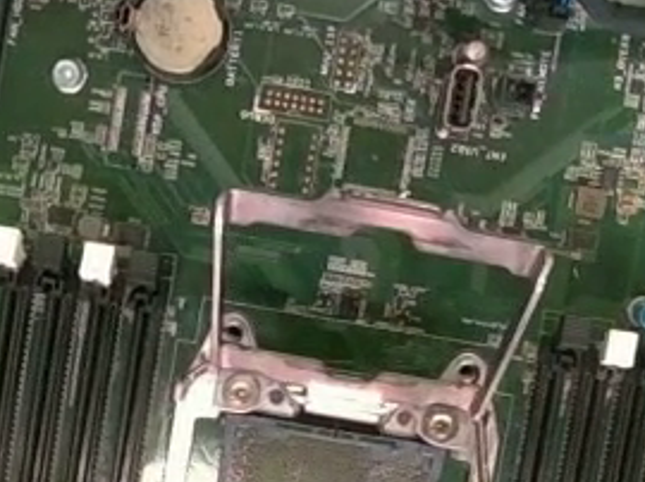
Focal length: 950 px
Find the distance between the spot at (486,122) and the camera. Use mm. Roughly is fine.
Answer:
~222 mm.
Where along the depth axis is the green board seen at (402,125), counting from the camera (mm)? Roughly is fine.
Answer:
~222 mm.
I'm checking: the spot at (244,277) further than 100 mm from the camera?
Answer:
Yes.
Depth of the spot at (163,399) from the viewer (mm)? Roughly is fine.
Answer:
~223 mm.
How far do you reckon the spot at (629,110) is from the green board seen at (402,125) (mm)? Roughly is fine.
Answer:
~54 mm.
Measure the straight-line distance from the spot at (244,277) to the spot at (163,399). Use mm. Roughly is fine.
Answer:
~34 mm.
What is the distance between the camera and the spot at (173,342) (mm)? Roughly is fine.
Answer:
~223 mm.
